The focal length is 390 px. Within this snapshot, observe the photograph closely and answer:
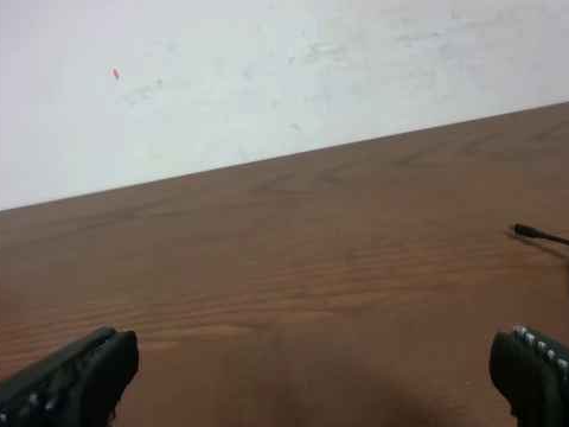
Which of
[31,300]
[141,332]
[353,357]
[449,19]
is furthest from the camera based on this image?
[449,19]

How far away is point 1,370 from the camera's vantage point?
350mm

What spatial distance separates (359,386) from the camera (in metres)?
0.262

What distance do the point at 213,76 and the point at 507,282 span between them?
0.459 meters

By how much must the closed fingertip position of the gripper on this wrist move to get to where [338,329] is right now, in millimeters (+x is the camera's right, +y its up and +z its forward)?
(37, -59, 213)

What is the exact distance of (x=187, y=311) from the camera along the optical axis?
36.4 cm

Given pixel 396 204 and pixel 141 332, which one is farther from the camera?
pixel 396 204

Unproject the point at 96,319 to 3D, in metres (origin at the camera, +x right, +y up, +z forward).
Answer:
(-0.178, -0.101, 0.381)

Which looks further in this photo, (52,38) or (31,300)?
(52,38)

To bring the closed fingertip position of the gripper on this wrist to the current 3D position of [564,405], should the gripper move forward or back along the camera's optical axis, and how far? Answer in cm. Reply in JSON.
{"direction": "back", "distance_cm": 2.6}

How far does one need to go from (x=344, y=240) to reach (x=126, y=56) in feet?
1.300

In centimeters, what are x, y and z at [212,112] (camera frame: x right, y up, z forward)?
(-10.6, 15.1, 58.4)

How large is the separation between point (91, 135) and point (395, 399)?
55.5 cm

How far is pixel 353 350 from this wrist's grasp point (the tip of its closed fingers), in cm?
21.0

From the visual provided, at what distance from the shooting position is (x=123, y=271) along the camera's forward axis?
441 millimetres

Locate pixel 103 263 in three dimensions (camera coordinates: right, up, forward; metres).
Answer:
(-0.208, -0.058, 0.462)

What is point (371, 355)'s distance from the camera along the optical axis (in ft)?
0.922

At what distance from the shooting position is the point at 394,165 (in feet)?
1.717

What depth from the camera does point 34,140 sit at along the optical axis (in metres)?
0.600

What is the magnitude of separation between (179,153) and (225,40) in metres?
0.183

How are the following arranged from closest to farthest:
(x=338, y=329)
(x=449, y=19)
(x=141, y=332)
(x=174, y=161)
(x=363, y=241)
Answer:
1. (x=338, y=329)
2. (x=141, y=332)
3. (x=363, y=241)
4. (x=449, y=19)
5. (x=174, y=161)

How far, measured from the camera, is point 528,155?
0.474 m

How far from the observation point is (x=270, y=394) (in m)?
0.273

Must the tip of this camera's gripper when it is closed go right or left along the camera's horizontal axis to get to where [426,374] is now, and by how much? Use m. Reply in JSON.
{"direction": "right", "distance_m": 0.091}

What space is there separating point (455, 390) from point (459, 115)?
0.479 meters

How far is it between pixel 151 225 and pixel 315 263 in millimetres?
246

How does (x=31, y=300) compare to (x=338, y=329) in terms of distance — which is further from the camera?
(x=31, y=300)
